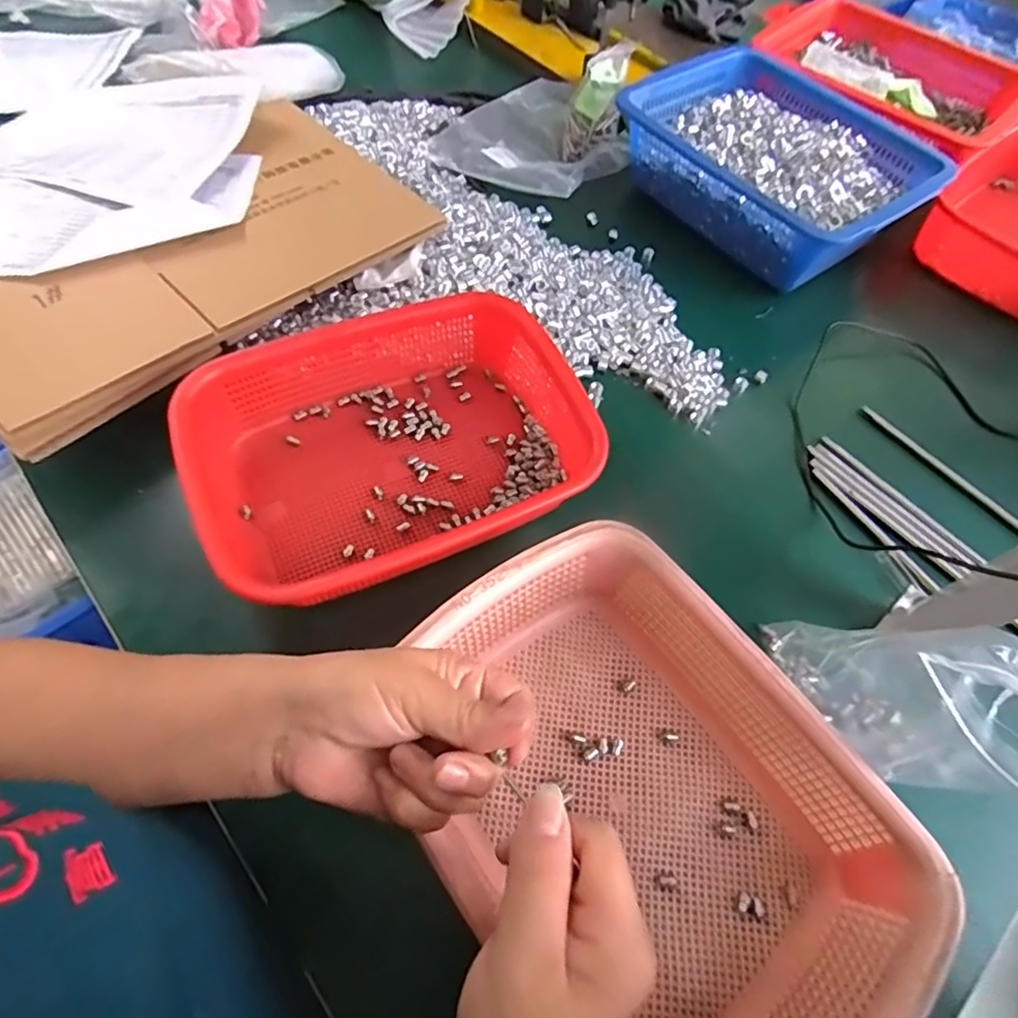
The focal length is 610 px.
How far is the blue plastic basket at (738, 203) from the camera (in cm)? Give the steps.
Opposite edges: (645, 77), (872, 238)
Physical span ≈ 31.6 cm
Span in the image = √((872 - 645)² + (238 - 77)²) = 278 px
Depth = focal length × physical span / span in the image = 610 × 31.6 / 278 = 69.3 cm
